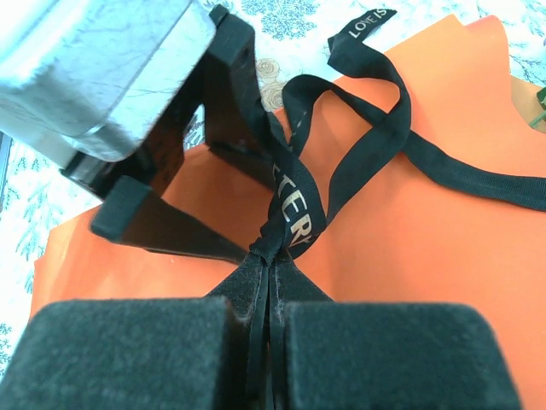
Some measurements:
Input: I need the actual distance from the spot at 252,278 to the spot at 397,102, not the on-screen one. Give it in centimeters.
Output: 18.1 cm
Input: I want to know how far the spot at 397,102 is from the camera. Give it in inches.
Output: 8.9 in
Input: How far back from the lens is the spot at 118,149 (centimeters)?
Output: 7.3 cm
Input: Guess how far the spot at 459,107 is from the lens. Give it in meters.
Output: 0.229 m
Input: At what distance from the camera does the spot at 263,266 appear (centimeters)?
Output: 10.9 cm
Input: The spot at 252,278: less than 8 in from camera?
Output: yes
